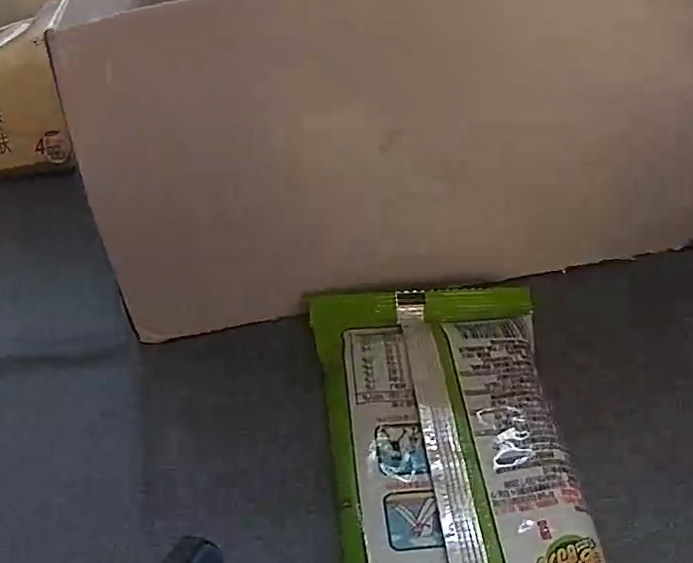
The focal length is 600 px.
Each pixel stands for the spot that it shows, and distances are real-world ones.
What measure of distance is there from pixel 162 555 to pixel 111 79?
133 millimetres

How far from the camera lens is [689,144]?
0.204m

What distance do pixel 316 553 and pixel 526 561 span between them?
57mm

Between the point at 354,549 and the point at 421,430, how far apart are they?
1.60 inches

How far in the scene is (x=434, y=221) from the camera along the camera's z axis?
0.207 meters

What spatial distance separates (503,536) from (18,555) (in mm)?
148

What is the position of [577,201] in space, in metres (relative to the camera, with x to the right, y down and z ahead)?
(0.086, -0.032, 0.213)

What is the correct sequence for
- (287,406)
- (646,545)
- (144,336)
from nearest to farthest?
1. (646,545)
2. (287,406)
3. (144,336)

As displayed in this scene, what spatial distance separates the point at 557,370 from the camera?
0.196 metres

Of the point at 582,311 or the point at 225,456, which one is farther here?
the point at 582,311

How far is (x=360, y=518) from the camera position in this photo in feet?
0.491

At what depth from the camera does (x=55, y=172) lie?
12.82 inches

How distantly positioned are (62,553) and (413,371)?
0.125 m

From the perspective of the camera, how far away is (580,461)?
0.168 m

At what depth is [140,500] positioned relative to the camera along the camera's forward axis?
168 mm

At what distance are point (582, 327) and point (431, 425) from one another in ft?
0.263

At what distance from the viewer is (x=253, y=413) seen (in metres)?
0.190

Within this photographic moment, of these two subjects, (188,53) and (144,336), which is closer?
(188,53)

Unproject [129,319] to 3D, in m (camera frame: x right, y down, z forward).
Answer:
(-0.080, 0.012, 0.210)

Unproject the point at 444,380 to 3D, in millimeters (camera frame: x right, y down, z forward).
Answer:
(30, 31, 182)

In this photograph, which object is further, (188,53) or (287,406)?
(287,406)

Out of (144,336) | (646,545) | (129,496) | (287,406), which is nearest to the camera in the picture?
(646,545)

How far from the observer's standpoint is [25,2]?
0.357 meters
